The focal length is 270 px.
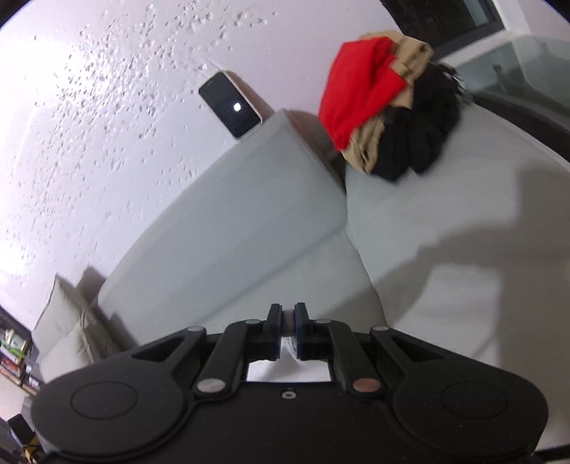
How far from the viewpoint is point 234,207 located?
0.51 m

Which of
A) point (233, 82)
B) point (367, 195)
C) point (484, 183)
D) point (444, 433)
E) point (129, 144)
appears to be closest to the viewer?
point (444, 433)

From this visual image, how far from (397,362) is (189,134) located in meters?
0.61

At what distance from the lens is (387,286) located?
315 mm

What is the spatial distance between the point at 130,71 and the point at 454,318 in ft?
2.39

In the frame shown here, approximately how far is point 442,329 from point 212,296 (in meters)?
0.50

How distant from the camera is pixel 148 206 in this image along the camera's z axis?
2.104 feet

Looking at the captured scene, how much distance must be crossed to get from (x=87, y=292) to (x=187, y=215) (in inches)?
28.49

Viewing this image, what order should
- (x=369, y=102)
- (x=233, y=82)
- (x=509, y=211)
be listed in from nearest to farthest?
1. (x=509, y=211)
2. (x=369, y=102)
3. (x=233, y=82)

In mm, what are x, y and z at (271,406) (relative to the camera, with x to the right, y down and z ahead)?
(-4, 35, 51)

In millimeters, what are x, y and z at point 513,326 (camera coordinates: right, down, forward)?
(174, 63, 146)

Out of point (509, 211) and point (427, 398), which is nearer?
point (427, 398)

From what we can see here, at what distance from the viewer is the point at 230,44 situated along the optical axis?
1.384ft

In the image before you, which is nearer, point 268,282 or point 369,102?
point 369,102

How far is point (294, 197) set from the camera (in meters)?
0.48

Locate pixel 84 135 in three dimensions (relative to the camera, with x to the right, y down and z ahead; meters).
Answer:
(-0.544, -0.291, 0.491)

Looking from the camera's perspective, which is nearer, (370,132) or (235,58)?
(370,132)

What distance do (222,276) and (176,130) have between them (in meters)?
0.35

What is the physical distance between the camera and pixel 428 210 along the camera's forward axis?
278 millimetres

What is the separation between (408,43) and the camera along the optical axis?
0.848ft

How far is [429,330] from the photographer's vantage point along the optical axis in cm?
22.8

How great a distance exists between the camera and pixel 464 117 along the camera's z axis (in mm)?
283

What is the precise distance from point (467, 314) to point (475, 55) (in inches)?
28.01
